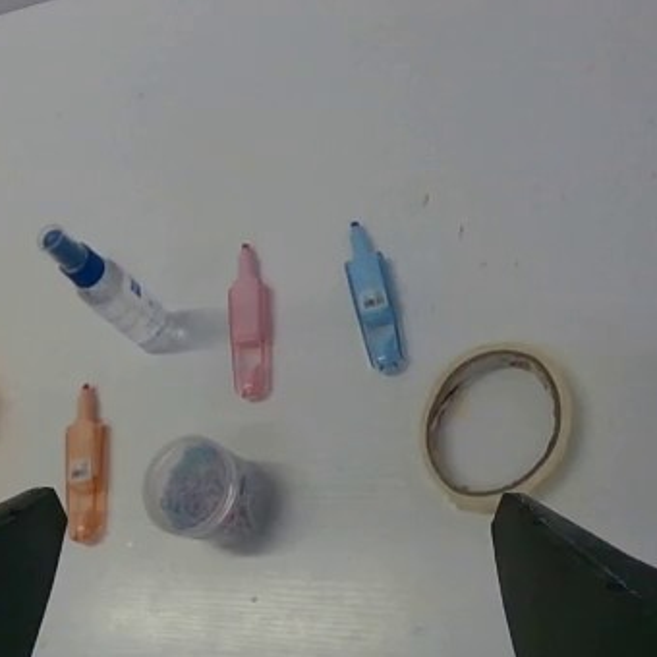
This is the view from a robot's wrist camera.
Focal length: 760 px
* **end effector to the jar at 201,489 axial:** 168 millimeters
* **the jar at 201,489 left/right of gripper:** left
